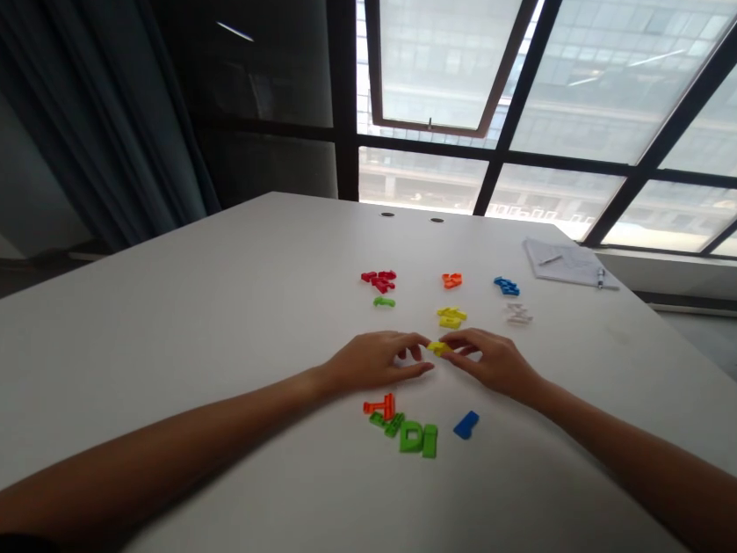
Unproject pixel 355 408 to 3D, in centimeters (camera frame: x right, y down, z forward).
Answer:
(-1.3, 21.4, 34.3)

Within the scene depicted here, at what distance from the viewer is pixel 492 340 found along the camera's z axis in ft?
1.076

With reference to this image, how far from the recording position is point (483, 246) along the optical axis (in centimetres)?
84.3

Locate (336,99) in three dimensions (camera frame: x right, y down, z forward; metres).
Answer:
(-0.141, -1.144, 1.393)

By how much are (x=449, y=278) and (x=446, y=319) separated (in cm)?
18.5

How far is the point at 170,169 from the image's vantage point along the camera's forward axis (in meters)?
1.653

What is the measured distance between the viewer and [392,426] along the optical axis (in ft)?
1.051

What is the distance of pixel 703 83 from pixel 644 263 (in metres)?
1.134

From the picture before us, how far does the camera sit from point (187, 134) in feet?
5.145

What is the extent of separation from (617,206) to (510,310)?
1.642 metres

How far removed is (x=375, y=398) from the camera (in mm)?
356

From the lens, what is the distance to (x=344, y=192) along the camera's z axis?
176.0 centimetres

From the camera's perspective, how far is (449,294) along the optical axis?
23.67 inches

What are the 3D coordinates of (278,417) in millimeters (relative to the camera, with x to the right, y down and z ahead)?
(-93, 202, 319)

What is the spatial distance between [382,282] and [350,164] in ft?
4.236

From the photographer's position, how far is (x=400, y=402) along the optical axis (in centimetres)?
35.6
